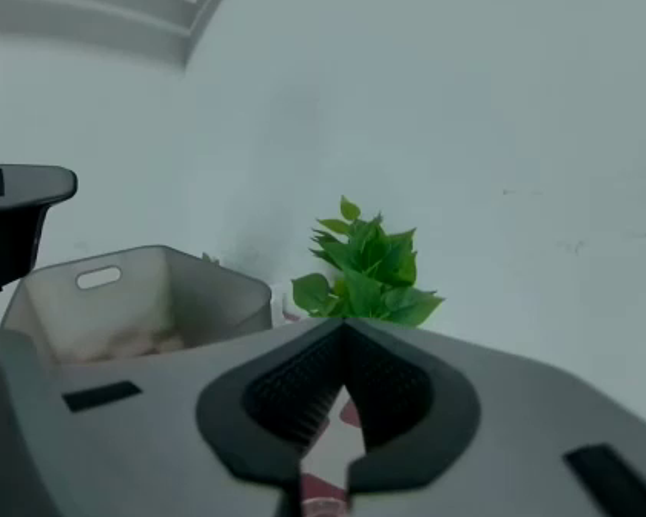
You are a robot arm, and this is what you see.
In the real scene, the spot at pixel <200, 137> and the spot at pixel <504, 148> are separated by 0.83 m, point to point.
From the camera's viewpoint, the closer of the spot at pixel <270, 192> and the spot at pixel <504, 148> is the spot at pixel <504, 148>.
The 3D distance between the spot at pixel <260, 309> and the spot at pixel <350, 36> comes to 0.51 m.
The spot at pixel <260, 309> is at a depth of 0.23 m.
